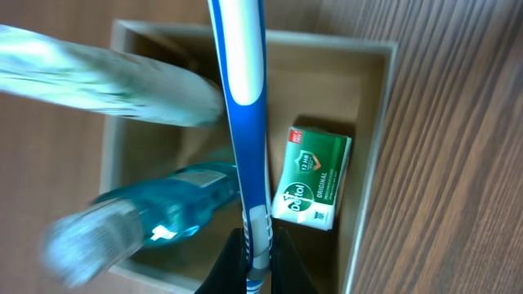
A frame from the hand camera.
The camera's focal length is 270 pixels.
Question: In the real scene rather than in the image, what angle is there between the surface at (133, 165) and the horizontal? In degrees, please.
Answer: 89 deg

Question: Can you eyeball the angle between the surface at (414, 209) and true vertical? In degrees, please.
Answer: 90 deg

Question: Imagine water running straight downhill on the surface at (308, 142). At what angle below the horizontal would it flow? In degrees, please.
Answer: 2 deg

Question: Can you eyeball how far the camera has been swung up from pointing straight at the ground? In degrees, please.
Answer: 13 deg

